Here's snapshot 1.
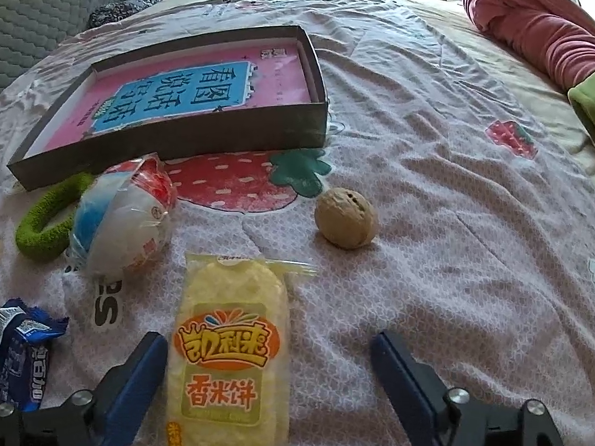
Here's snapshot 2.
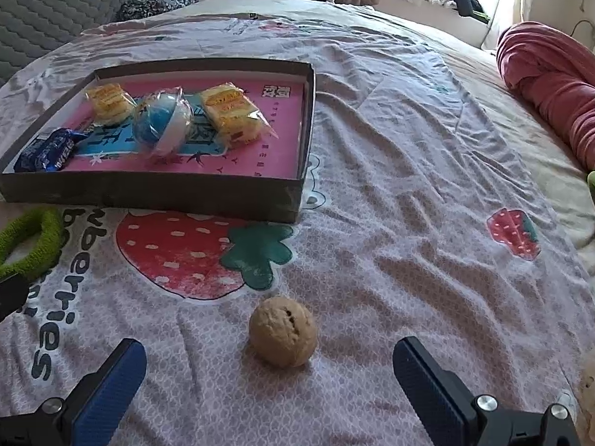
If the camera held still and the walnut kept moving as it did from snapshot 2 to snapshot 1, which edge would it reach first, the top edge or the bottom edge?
the top edge
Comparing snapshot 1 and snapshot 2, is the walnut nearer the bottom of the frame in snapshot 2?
yes
